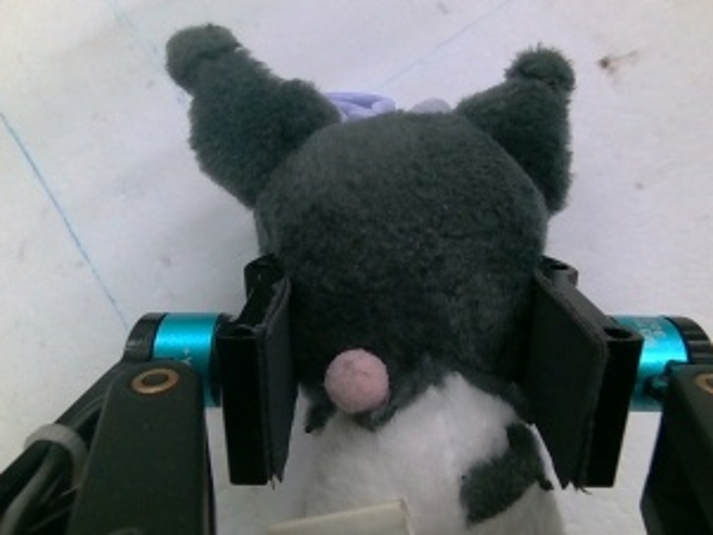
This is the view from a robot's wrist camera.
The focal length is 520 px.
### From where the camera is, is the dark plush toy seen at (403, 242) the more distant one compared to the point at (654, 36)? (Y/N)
N.

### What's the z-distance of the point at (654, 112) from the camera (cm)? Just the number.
15.8

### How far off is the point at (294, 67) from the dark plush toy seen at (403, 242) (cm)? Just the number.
11.4

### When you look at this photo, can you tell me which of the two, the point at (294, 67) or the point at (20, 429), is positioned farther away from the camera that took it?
point at (294, 67)

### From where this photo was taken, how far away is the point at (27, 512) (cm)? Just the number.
5.5

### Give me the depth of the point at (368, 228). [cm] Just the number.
8.2

